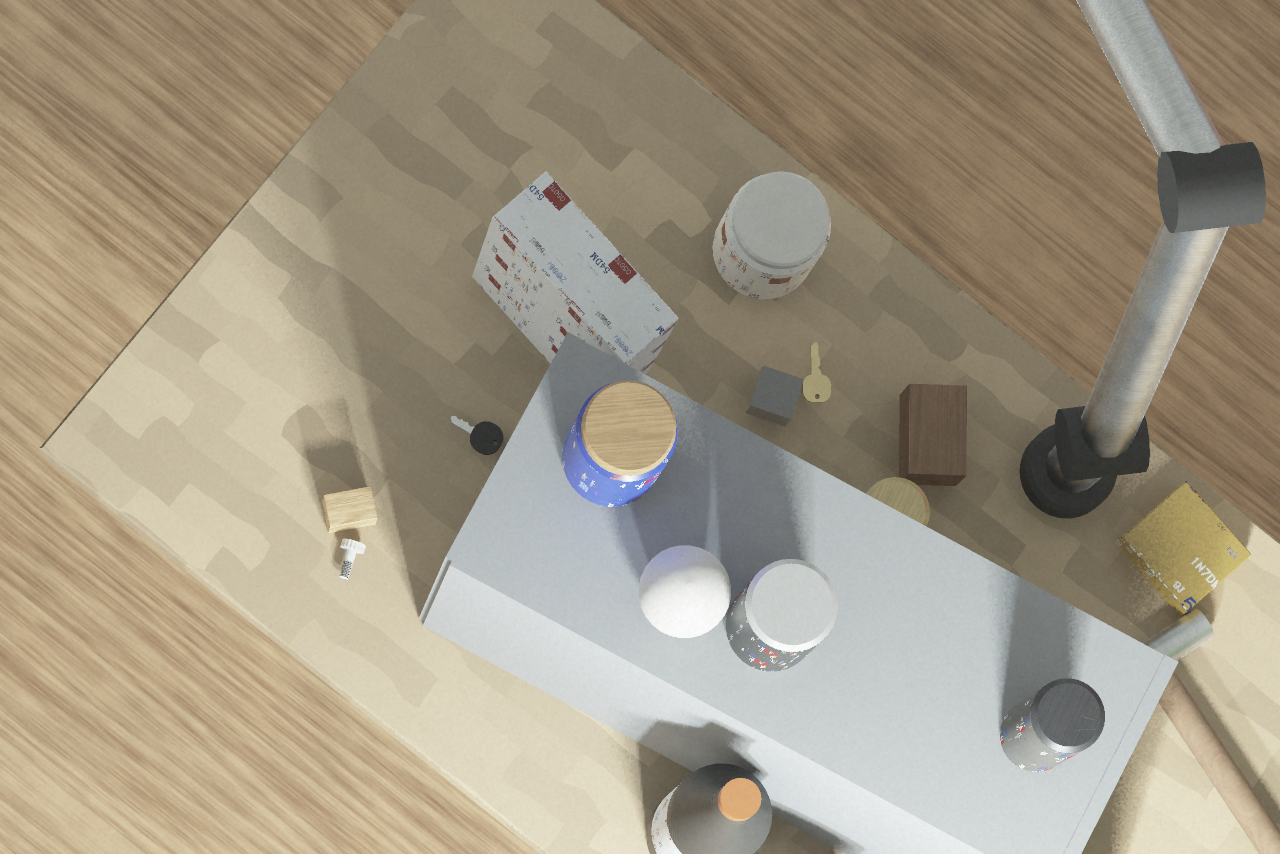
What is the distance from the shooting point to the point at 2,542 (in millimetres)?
4489

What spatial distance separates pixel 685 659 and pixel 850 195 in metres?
1.12

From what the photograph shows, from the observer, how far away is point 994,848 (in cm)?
358.5

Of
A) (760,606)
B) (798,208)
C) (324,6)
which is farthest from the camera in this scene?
(324,6)

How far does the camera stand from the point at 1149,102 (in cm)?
338.9

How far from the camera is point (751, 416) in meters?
3.96

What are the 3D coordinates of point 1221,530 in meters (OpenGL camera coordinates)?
(0.465, -0.083, -3.952)

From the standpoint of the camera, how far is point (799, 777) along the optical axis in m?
3.68

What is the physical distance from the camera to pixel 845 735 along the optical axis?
3.59m

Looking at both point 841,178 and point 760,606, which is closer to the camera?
point 760,606

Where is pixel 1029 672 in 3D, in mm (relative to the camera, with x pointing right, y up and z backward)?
(285, -179, -3610)

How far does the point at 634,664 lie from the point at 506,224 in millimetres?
374

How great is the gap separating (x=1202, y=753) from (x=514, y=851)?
2.639 ft

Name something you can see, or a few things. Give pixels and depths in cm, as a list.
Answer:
- bottle [712, 814]: 365.3 cm
- box [569, 280]: 373.5 cm

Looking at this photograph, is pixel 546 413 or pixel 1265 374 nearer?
pixel 546 413

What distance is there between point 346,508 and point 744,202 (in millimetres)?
394

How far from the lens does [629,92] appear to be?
13.107ft

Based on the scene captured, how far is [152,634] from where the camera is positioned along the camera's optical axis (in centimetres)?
448.9
